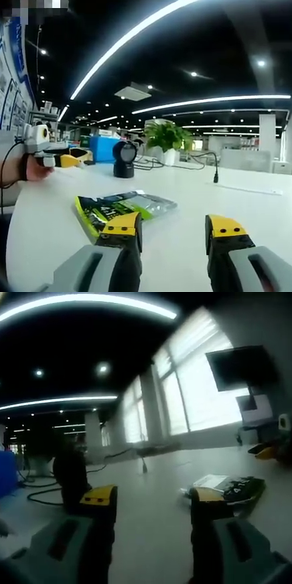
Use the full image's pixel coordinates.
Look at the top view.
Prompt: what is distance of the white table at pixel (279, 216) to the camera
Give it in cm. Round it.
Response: Roughly 16cm from the viewpoint.

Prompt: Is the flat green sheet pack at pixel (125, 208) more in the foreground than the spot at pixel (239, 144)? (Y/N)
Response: Y.

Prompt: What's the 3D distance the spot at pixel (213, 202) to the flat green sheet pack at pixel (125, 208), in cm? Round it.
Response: It comes to 21cm.

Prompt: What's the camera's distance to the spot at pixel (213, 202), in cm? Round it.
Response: Roughly 29cm from the viewpoint.

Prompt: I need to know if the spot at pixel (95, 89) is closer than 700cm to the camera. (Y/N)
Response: Y.

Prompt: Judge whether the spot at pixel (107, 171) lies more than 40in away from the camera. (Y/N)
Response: N.

